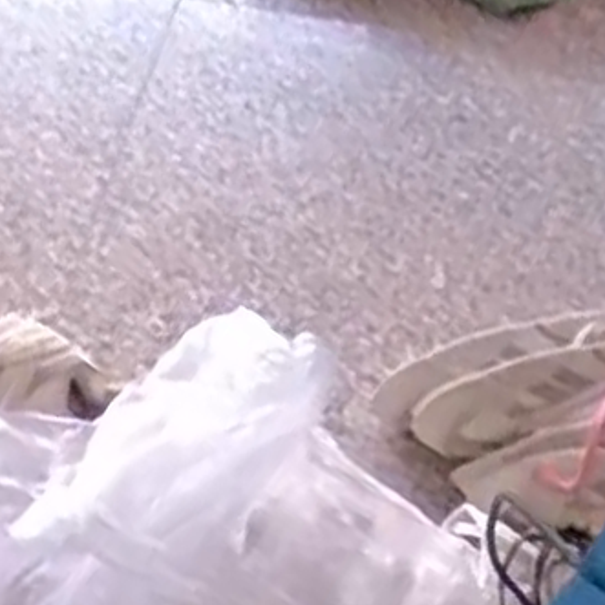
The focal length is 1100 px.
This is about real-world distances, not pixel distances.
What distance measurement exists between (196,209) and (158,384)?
45.9 cm

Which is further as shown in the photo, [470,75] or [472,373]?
[470,75]

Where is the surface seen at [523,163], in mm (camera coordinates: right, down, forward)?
(250, -156, 1226)

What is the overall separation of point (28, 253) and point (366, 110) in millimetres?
423

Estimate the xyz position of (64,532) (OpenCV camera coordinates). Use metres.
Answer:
(-0.136, 0.131, 0.654)

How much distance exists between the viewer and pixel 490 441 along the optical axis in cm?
91.8

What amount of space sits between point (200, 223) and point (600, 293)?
1.358 feet

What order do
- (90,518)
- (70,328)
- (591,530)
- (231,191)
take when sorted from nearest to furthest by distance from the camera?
(90,518)
(591,530)
(70,328)
(231,191)

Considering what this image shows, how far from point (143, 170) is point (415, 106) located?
333 millimetres

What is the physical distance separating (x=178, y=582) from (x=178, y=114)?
2.238 feet

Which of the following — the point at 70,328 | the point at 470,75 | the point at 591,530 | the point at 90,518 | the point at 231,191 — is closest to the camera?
the point at 90,518

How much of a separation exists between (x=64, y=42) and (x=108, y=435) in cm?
72.6

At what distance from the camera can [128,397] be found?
704 mm

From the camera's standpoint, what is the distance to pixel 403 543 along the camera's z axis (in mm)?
777

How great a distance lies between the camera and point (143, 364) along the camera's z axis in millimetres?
1022

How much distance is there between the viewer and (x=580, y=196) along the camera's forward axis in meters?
1.21

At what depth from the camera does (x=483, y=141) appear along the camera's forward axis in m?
1.25

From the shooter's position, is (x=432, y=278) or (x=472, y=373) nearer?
(x=472, y=373)

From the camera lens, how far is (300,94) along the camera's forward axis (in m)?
1.26

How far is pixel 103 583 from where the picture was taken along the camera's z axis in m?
0.67

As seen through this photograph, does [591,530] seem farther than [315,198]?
No

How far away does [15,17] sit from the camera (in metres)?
1.30

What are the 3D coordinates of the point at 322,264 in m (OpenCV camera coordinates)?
(0.020, -0.039, 1.106)
